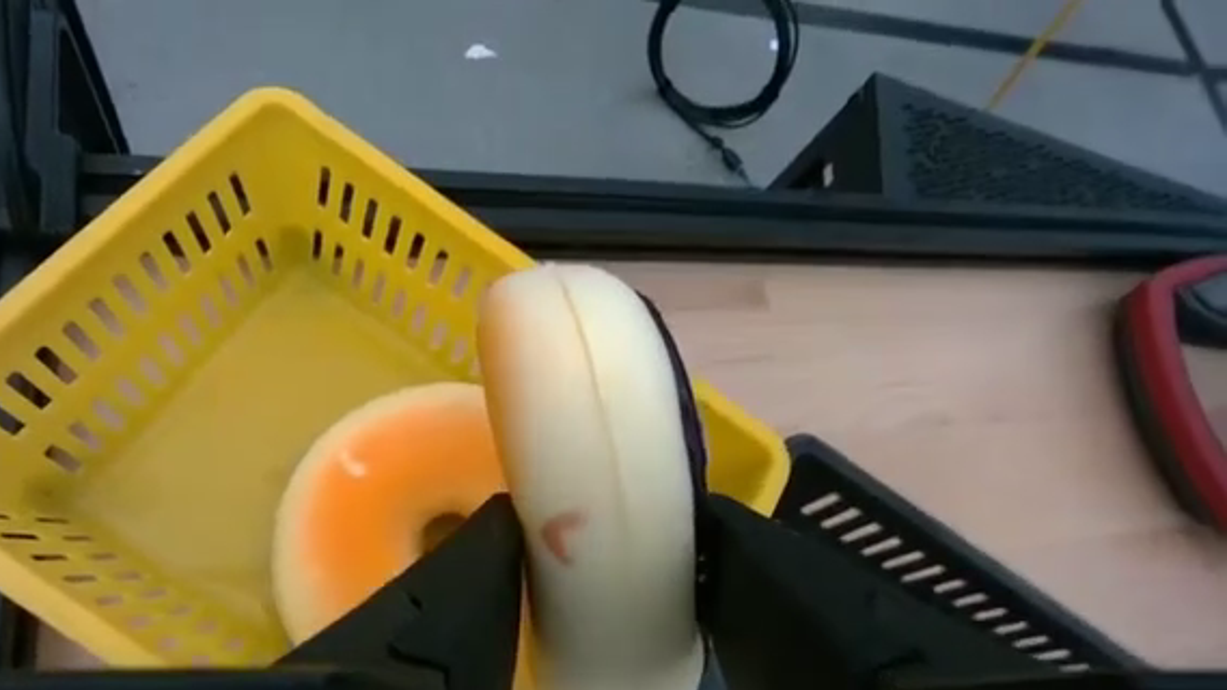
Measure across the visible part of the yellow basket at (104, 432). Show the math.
Real size ~ 11.7 cm
Edge pixels: (21, 605), (349, 132)
Size in pixels = sqrt((349 - 21)**2 + (605 - 132)**2) = 576 px
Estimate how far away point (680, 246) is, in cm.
25.2
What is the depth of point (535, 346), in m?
0.10
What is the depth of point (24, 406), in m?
0.15
